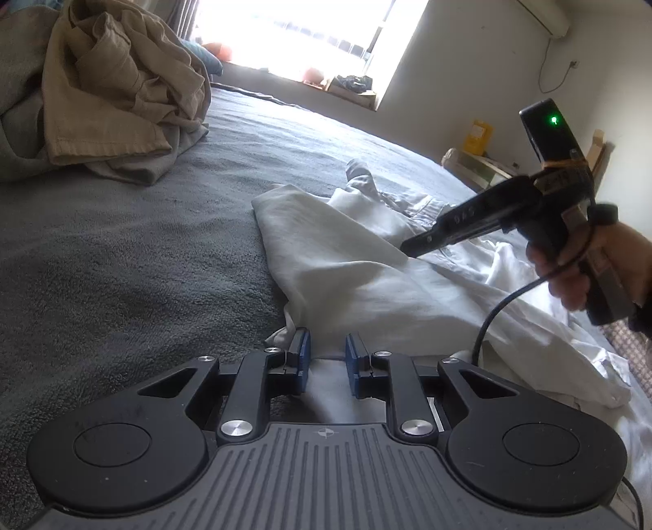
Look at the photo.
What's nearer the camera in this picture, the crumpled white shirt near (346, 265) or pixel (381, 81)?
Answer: The crumpled white shirt near (346, 265) is closer.
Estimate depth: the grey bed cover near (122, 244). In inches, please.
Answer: It's roughly 6.2 inches from the lens.
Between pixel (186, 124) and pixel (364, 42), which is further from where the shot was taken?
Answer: Pixel (364, 42), by depth.
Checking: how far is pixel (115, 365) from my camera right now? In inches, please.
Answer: Its depth is about 3.8 inches.
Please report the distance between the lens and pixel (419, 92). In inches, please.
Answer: Pixel (419, 92) sits about 71.9 inches away.
